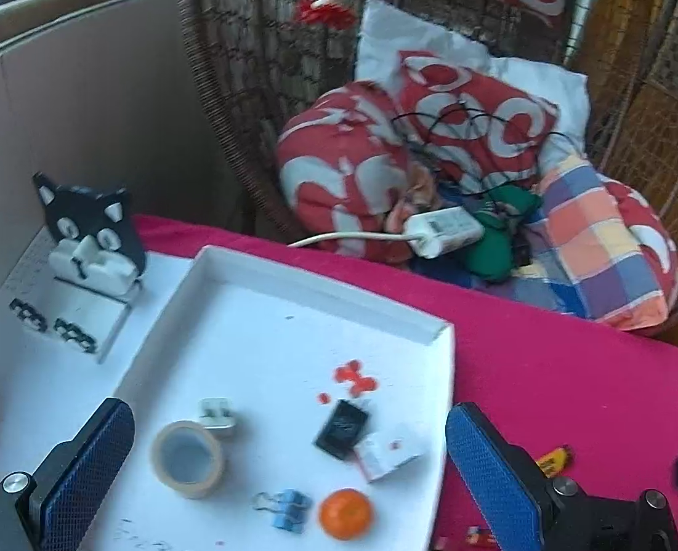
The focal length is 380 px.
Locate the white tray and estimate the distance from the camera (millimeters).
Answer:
[441, 391], 312 millimeters

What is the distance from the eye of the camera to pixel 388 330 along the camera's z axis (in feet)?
1.221

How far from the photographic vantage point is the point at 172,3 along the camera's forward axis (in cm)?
48.2

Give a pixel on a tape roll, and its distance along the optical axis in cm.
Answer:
(188, 459), 21.9 cm

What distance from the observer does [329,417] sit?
0.287m

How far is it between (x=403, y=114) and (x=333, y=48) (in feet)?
0.640

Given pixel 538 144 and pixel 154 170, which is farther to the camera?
pixel 538 144

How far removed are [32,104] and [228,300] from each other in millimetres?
308

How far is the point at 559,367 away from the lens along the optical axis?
1.302 ft

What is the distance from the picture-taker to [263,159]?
1.450ft

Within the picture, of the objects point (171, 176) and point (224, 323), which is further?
point (171, 176)

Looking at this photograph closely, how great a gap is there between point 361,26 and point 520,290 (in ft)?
1.944

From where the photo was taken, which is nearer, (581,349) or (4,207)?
(4,207)

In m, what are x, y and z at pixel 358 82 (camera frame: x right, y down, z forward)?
(0.045, -0.365, 0.655)

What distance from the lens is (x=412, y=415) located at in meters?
0.323

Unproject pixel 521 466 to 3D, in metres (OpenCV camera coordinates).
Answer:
(0.045, 0.044, 0.075)

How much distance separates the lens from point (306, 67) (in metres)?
0.608

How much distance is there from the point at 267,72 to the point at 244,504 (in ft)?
1.759

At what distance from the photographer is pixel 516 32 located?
725mm

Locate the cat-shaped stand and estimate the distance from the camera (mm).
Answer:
[91,236], 292 mm
